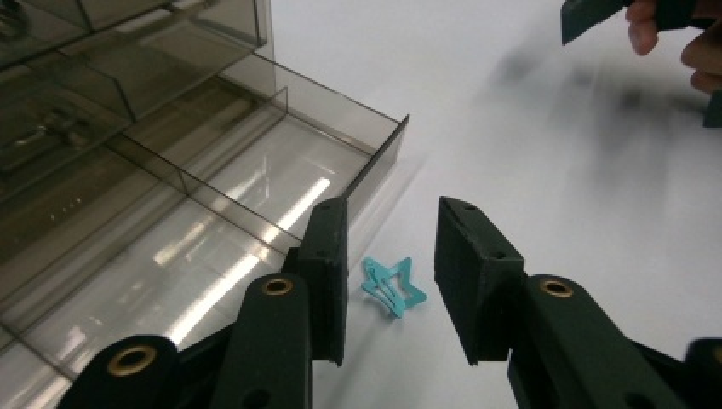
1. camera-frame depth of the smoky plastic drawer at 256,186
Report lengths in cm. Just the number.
17.1
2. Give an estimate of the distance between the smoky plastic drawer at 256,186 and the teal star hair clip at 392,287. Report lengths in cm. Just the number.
7.8
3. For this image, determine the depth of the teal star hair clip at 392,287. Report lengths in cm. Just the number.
14.6
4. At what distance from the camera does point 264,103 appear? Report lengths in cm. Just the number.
20.2
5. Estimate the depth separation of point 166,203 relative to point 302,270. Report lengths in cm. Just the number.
8.9
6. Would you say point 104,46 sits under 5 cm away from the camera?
No.
